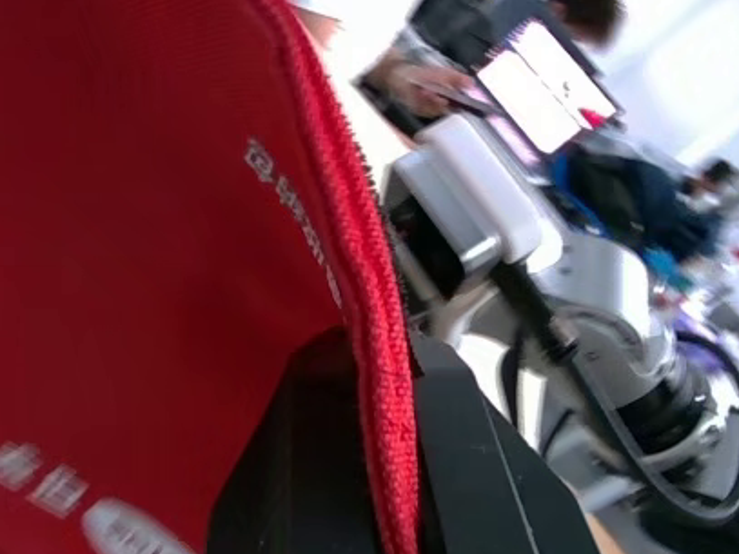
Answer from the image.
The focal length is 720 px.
I want to know how far the spot at [725, 444] is from the spot at [458, 375]. I need it in centimeters.
31.6 centimetres
I want to know how far the spot at [371, 409] is from the spot at [318, 215]. I need it in centimeters.
1.7 centimetres
I want to know how far the spot at [505, 178] is from the spot at [98, 544]. I need it in centimeters.
13.7 centimetres
Identify whichever of the spot at [98, 544] and the spot at [458, 375] lies farther from the camera.
The spot at [98, 544]
closer one? the spot at [318, 215] / the spot at [725, 444]
The spot at [318, 215]
So which is further, the spot at [242, 493] or the spot at [505, 178]?
The spot at [505, 178]
